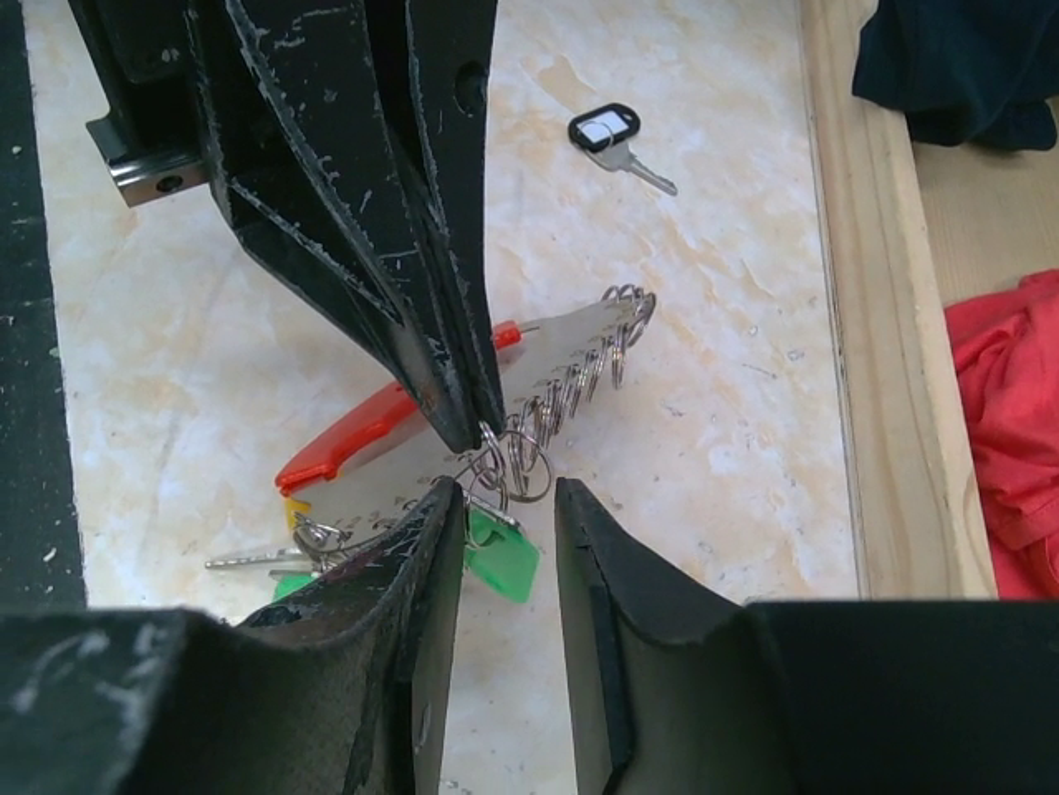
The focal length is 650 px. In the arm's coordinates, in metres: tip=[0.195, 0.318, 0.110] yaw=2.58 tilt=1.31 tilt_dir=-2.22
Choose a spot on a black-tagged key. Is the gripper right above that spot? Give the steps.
Black-tagged key: pixel (608, 125)
Spot straight below the gripper: (434, 566)
Offset right in the picture ≈ 0.076 m
Offset up in the picture ≈ 0.230 m
Picture right, in the arm's axes = (cos(yaw), sin(yaw)) = (cos(2.58), sin(2.58)) = (-0.846, 0.533)
Picture up, in the arm's axes = (-sin(yaw), cos(yaw)) = (-0.533, -0.846)
Move = offset right · picture right + offset up · picture up = 0.076 · (-0.846, 0.533) + 0.230 · (-0.533, -0.846) = (-0.187, -0.154) m
Target = tip + move = (0.195, 0.318) + (-0.187, -0.154) = (0.008, 0.164) m
Distance to move = √((-0.187)² + (-0.154)²) = 0.242 m
Lined up (within 0.02 m)? 0.242 ≥ 0.02, so no
